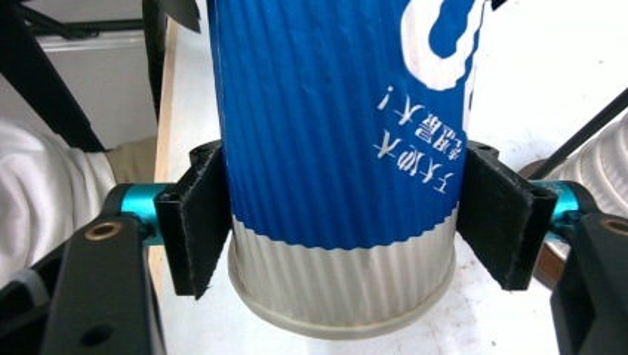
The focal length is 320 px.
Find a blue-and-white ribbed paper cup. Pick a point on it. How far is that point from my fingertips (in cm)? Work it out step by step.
Where the fingertips would meet: at (339, 195), depth ~ 11.2 cm
Blue-and-white ribbed paper cup: at (345, 73), depth ~ 6.2 cm
Forward = object depth - fingertip depth = 6.2 - 11.2 = -5.0 cm
Right of the fingertips ~ -0.3 cm
Down from the fingertips ~ -2.7 cm
Total distance = sqrt(forward**2 + right**2 + down**2) = sqrt((-5.0)**2 + (-0.3)**2 + (-2.7)**2) = 5.7 cm
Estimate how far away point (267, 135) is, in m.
0.070
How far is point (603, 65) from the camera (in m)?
0.313
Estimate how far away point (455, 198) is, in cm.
8.8
